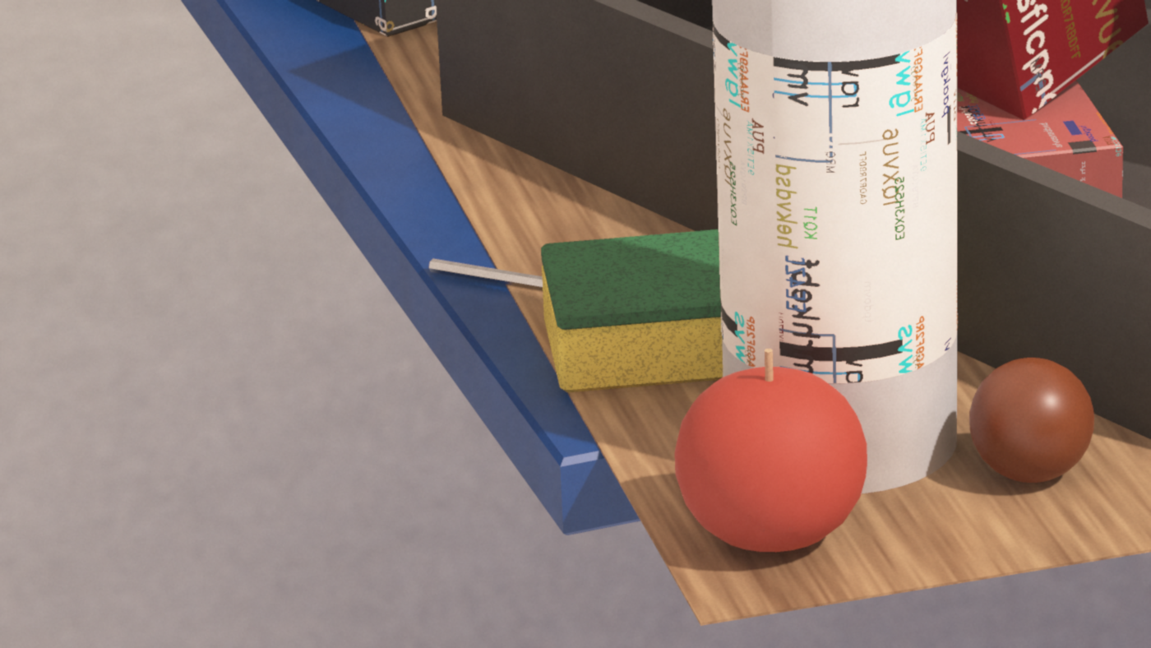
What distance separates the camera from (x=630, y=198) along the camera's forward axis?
63.80 inches

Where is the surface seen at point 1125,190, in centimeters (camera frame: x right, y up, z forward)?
(20.1, 4.9, 160.5)

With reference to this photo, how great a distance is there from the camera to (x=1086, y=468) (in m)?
1.420

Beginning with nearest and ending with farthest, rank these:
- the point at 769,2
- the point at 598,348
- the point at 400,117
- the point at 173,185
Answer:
1. the point at 769,2
2. the point at 598,348
3. the point at 400,117
4. the point at 173,185

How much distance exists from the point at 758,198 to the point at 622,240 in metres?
0.150

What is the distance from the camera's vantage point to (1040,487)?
1410 millimetres

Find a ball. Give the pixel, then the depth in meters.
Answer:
[1031,420], 1.389 meters

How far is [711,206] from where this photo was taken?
5.195 ft

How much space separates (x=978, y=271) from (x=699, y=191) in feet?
0.474

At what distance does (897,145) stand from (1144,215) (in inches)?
3.97

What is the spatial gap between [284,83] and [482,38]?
0.362 ft

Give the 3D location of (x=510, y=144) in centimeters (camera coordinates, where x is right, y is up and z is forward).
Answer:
(-2.5, 6.8, 167.1)

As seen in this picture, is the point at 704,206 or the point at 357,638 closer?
the point at 704,206

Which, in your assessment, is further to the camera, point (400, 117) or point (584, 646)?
point (584, 646)

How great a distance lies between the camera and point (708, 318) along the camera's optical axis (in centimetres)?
147.7

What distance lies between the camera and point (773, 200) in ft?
4.503

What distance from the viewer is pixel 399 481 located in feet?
9.093

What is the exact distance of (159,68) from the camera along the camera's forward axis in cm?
339.8
